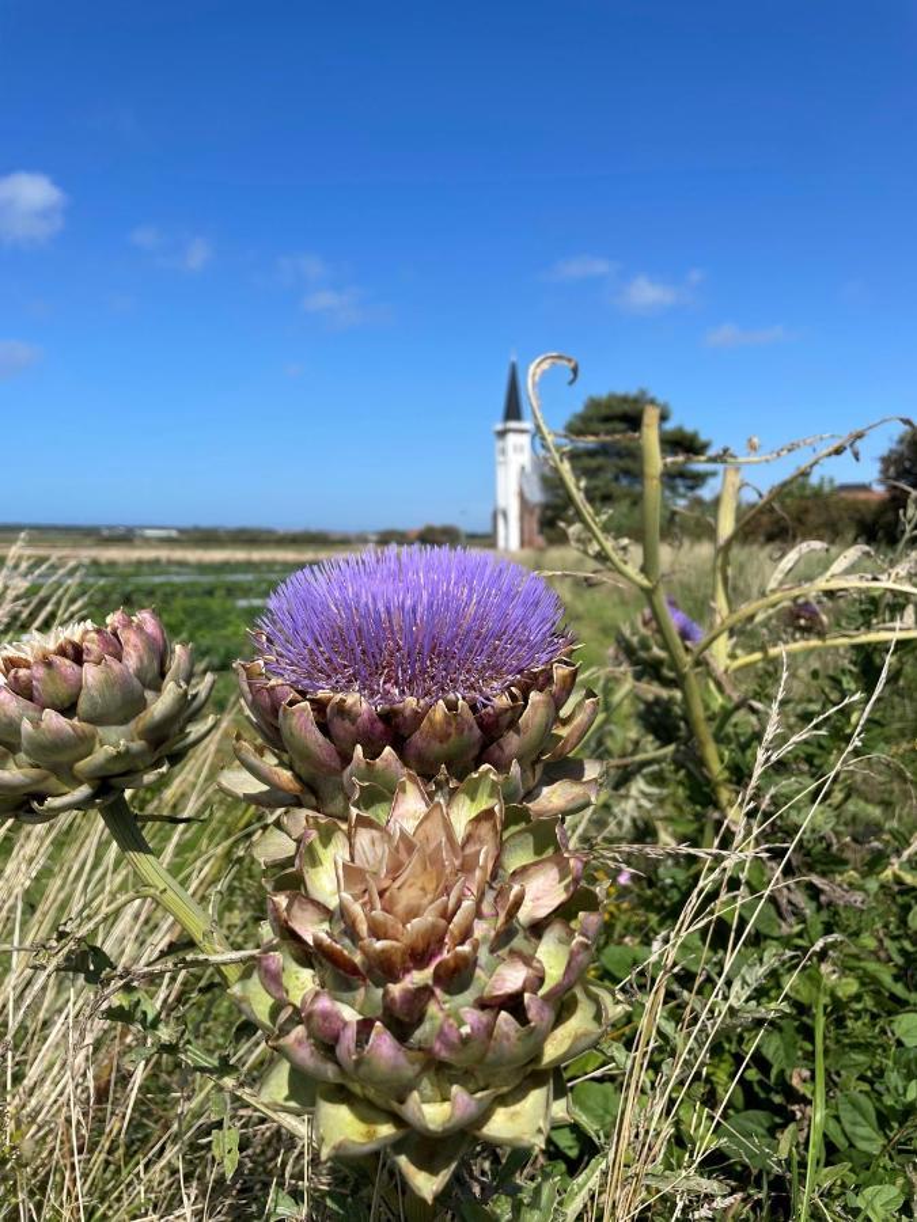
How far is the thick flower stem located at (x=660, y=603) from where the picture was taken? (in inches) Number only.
37.9
